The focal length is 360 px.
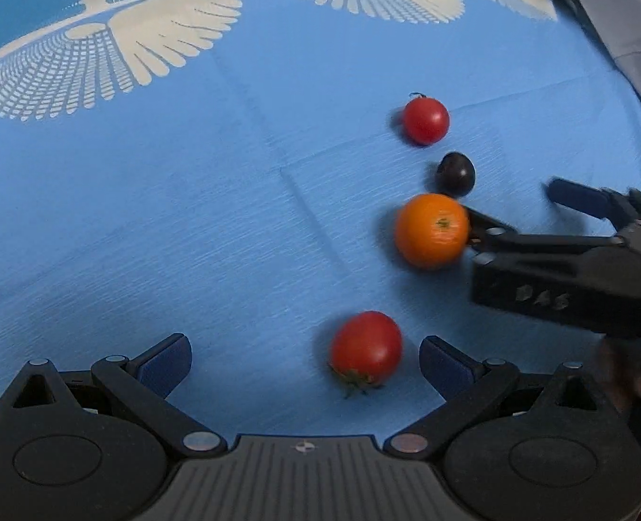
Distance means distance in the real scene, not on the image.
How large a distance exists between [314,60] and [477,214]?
0.16m

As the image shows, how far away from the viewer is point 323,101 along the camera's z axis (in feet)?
0.70

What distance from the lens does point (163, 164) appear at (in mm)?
177

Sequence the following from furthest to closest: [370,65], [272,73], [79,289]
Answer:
1. [370,65]
2. [272,73]
3. [79,289]

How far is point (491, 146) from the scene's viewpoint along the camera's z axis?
0.22m

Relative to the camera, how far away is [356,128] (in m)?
0.21

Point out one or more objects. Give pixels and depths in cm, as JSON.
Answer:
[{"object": "dark plum", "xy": [456, 174], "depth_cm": 18.3}, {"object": "red tomato", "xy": [366, 347], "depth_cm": 13.7}, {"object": "blue bedsheet", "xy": [127, 221], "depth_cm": 16.1}]

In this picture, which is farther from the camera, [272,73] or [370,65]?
[370,65]

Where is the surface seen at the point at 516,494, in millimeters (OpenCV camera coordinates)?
(31, 37, 40)

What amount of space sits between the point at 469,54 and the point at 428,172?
176 mm

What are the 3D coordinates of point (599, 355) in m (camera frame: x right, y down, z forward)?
(0.180, 0.061, 0.168)

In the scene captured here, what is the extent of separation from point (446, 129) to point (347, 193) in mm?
81

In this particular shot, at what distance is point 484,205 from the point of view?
0.656 ft

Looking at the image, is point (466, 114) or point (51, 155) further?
point (466, 114)

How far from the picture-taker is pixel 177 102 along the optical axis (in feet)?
0.64

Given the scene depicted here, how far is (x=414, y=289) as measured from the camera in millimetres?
171

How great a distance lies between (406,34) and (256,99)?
170 mm

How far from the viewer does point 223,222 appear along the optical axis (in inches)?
6.66
